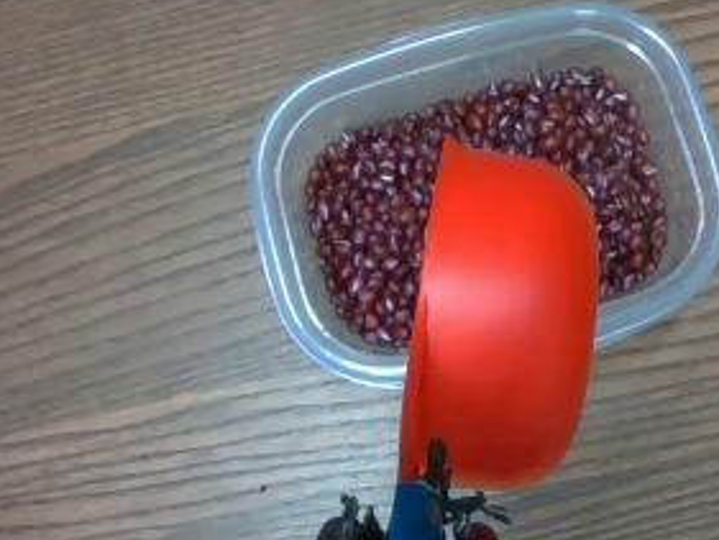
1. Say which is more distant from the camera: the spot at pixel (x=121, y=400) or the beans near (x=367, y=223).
the spot at pixel (x=121, y=400)
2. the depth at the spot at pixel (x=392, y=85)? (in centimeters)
29.9 cm
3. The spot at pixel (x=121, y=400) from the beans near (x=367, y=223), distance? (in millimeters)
135 mm
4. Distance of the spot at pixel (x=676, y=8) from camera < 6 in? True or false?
false
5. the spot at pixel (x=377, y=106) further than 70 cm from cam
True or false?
false
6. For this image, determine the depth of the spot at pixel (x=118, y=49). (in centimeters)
38.6 cm
